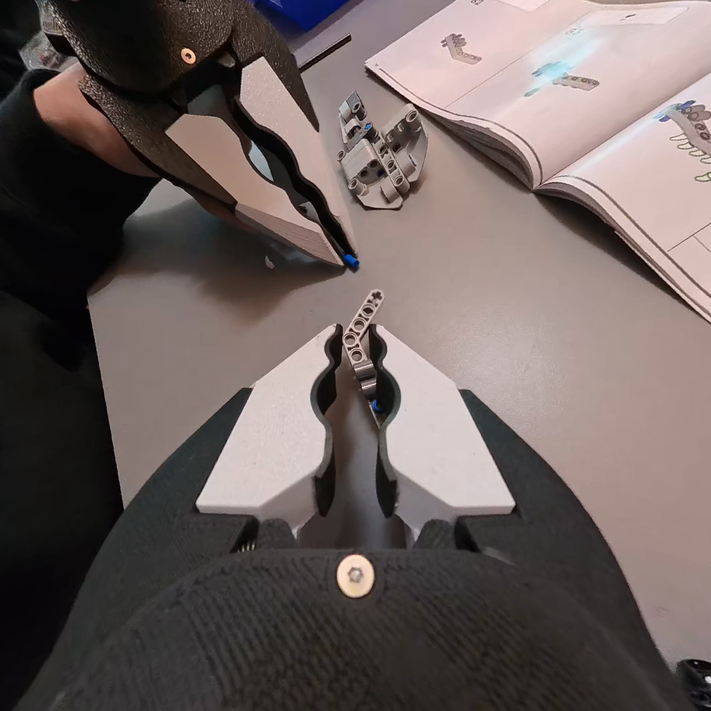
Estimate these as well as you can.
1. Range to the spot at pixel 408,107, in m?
0.189
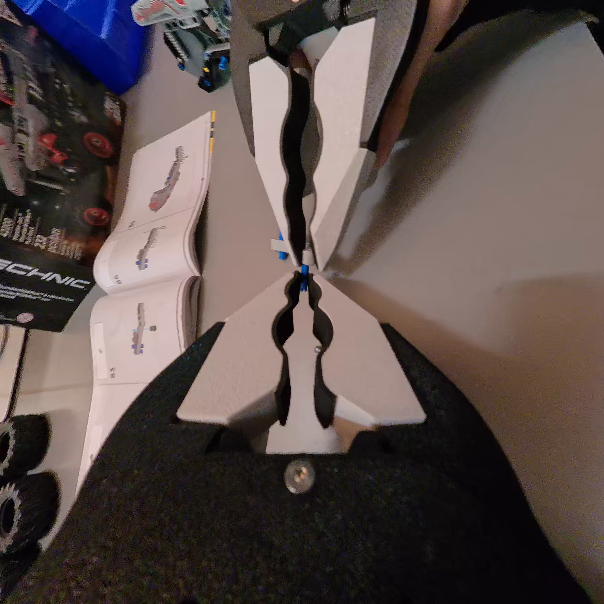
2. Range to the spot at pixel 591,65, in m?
0.142
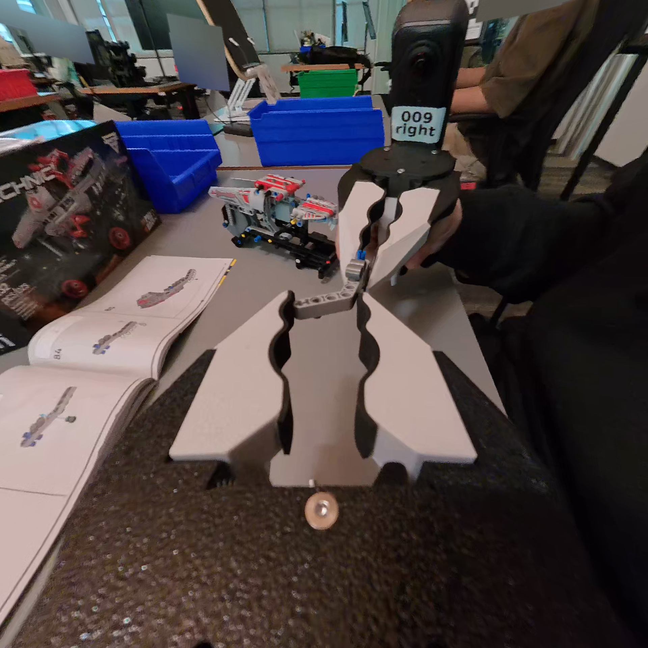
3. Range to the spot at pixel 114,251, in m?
0.361
